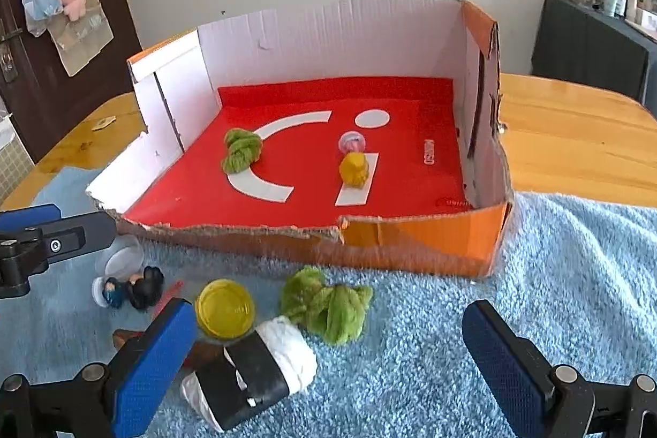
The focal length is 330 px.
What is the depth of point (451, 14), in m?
0.241
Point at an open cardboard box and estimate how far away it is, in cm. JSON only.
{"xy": [330, 44], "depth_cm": 29.7}
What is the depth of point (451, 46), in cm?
26.2
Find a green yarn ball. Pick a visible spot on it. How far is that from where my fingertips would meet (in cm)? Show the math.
Where the fingertips would meet: at (330, 299), depth ≈ 12.9 cm
Green yarn ball: at (240, 150), depth ≈ 25.8 cm
Ahead = object depth - fingertip depth = 25.8 - 12.9 = 12.9 cm
Right of the fingertips ≈ -7.1 cm
Down from the fingertips ≈ -8.4 cm
Distance = √(ahead² + right² + down²) = √(12.9² + (-7.1)² + (-8.4)²) = 17.0 cm
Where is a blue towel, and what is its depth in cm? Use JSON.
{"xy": [598, 296], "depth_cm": 13.5}
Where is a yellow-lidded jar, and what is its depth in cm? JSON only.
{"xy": [224, 309], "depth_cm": 16.1}
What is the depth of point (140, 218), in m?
0.234
